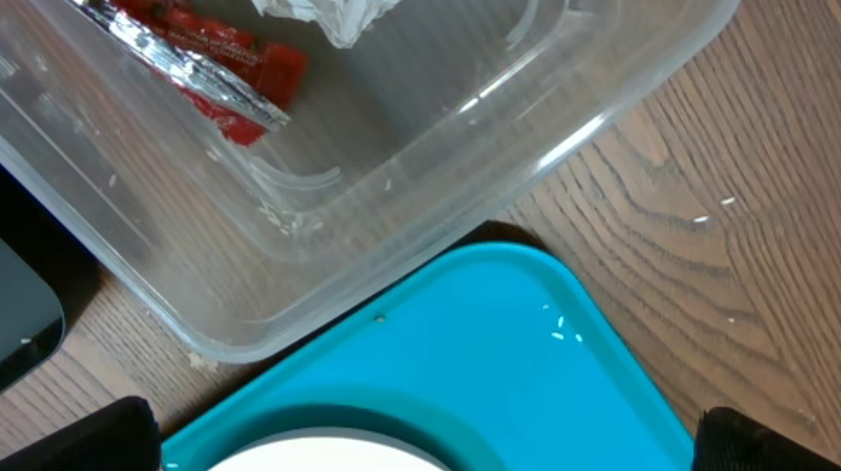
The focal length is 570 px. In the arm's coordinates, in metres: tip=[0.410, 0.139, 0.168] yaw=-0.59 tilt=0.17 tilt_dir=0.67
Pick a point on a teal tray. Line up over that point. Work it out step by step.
Teal tray: at (479, 366)
Spot straight below the gripper: (409, 194)
Gap right in the image ≈ 0.036 m
Gap up in the image ≈ -0.090 m
Image right, in the arm's axes = (cos(yaw), sin(yaw)) = (cos(-0.59), sin(-0.59)) = (0.831, -0.556)
Image up, in the arm's axes = (-sin(yaw), cos(yaw)) = (0.556, 0.831)
Move = gap right × image right + gap up × image up = 0.036 × (0.831, -0.556) + (-0.090) × (0.556, 0.831) = (-0.020, -0.095) m
Goal = tip + move = (0.410, 0.139) + (-0.020, -0.095) = (0.390, 0.044) m
Distance to move = √((-0.020)² + (-0.095)²) = 0.097 m
Lined up before the move (within 0.02 m)? 0.097 ≥ 0.02, so no
